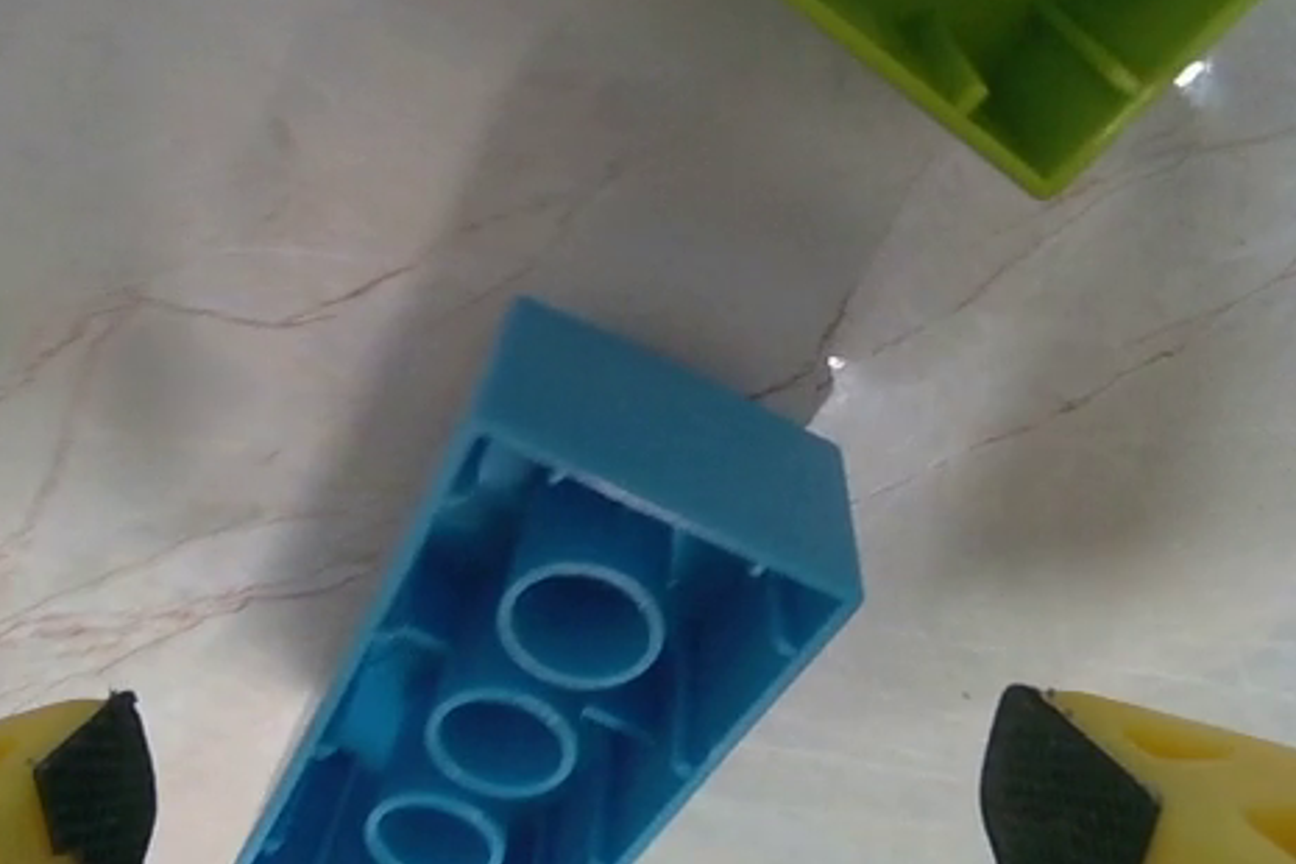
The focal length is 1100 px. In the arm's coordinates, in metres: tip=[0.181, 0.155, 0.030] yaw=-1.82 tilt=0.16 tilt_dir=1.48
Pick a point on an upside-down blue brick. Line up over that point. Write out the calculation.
Upside-down blue brick: at (561, 684)
Where the gripper would land: (565, 745)
Error right in the image ≈ -0.001 m
Error up in the image ≈ 0.005 m
Image right, in the arm's axes = (cos(yaw), sin(yaw)) = (cos(-1.82), sin(-1.82)) = (-0.247, -0.969)
Image up, in the arm's axes = (-sin(yaw), cos(yaw)) = (0.969, -0.247)
Move = error right · image right + error up · image up = -0.001 · (-0.247, -0.969) + 0.005 · (0.969, -0.247) = (0.005, 0.000) m
New position = tip + move = (0.181, 0.155) + (0.005, 0.000) = (0.186, 0.155) m
Length of the move = √(0.005² + 0.000²) = 0.005 m
Lined up before moving (within 0.02 m)? 0.005 < 0.02, so yes
